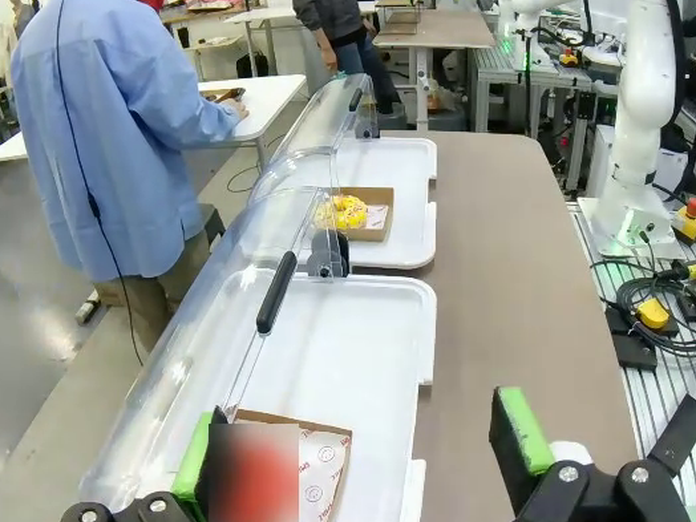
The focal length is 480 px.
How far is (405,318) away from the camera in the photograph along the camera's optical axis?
630 millimetres

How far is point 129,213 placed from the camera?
0.887 meters

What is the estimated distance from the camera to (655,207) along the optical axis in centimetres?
92.4

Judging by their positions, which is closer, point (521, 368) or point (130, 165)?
point (521, 368)

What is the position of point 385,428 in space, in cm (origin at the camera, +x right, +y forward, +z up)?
(4.2, 49.8, -18.0)

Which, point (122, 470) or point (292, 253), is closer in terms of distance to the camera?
point (122, 470)

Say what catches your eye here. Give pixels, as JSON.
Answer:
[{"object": "red donut", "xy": [254, 477]}]

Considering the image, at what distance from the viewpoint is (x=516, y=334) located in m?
0.606

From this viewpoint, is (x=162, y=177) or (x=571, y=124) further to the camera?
(x=571, y=124)

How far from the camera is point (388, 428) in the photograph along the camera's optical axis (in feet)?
1.634

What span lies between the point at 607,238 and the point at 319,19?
1724 millimetres

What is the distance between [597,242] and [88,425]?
1697 millimetres

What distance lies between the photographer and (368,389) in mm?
542

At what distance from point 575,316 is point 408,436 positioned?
31.1 centimetres

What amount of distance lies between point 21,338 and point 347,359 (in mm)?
2005

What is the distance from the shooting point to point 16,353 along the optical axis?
1.793m

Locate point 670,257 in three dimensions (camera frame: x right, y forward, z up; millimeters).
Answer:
(719, 908, 11)

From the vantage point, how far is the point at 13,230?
8.695 feet
